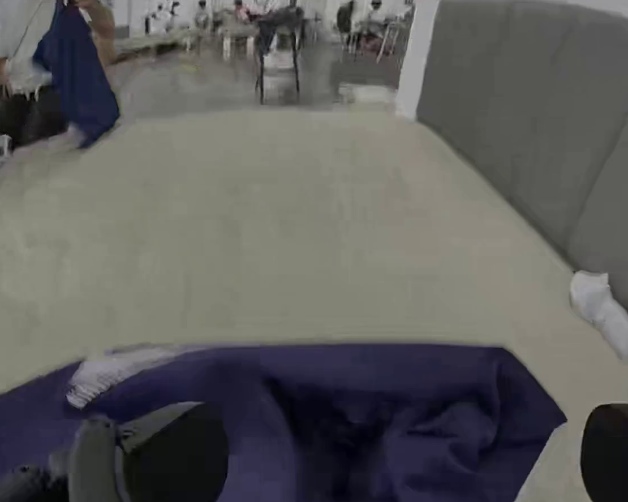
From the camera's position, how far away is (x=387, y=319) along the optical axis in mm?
316

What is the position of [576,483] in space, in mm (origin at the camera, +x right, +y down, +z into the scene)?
(207, 207, 160)

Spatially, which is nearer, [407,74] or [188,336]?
[188,336]

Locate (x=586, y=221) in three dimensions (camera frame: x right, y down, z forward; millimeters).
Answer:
(382, -46, 340)

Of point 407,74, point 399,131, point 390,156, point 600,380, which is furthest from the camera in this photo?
point 407,74

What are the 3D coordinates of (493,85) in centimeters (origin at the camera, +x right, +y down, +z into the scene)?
(32.7, -33.2, 50.4)

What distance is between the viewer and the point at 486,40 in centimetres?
49.6

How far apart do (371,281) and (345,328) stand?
0.071 meters

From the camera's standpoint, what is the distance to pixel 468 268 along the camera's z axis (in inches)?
14.71

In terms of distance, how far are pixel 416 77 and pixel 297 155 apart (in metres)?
0.803

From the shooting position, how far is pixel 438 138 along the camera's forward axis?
0.730 m

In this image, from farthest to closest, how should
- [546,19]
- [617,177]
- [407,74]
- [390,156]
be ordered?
1. [407,74]
2. [390,156]
3. [546,19]
4. [617,177]

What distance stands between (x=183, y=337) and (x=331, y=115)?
69.6 cm

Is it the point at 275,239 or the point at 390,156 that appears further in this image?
the point at 390,156

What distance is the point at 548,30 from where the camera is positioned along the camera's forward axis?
1.117 ft

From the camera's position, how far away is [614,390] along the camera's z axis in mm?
222

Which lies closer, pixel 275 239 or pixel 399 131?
pixel 275 239

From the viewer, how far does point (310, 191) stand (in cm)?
49.4

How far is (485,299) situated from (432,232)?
0.432 ft

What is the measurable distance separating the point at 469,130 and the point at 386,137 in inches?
7.57

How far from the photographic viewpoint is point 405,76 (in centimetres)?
118.6

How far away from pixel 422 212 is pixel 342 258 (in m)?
0.168

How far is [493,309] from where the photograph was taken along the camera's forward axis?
0.323 meters
